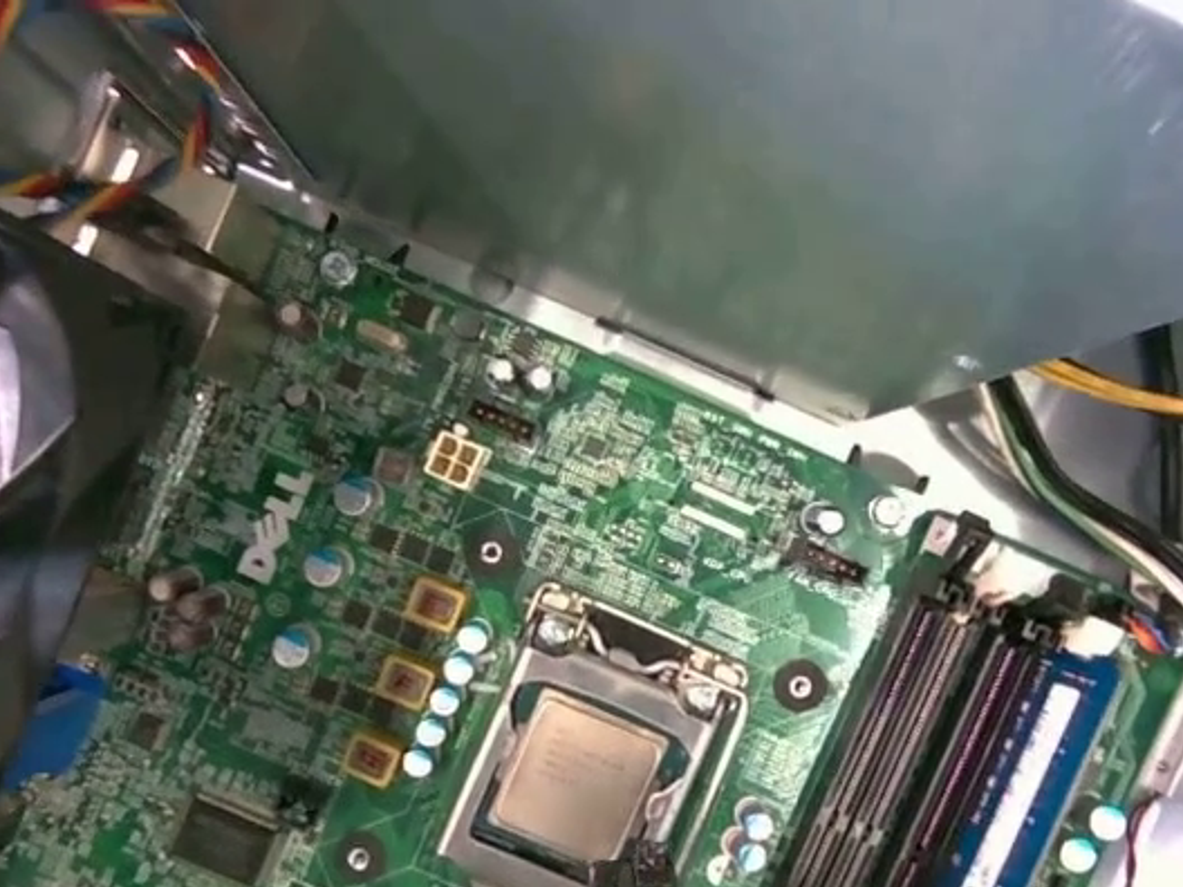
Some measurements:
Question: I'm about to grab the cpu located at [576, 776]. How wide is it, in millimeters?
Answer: 31

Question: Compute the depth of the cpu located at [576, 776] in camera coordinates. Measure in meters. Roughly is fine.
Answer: 0.19

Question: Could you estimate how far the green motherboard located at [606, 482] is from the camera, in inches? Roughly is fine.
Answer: 8

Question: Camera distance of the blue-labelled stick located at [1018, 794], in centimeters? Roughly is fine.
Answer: 18

